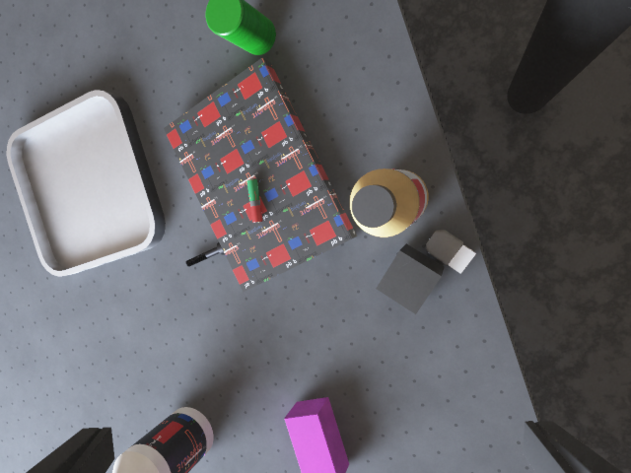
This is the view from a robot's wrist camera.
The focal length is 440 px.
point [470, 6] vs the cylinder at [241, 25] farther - Point [470, 6]
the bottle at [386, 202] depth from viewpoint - 30.5 centimeters
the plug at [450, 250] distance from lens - 40.9 centimeters
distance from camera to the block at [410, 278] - 39.6 centimeters
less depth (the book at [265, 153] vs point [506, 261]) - The book at [265, 153]
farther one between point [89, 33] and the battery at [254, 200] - Point [89, 33]
